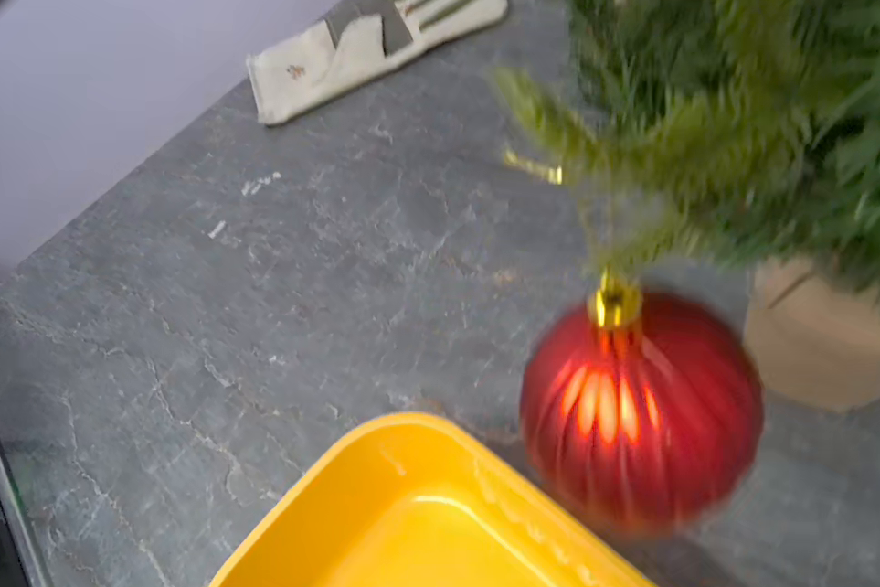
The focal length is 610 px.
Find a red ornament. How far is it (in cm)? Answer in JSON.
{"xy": [641, 382], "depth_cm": 17.7}
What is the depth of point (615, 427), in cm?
18.0
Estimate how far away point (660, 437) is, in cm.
17.7
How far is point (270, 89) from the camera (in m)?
0.618
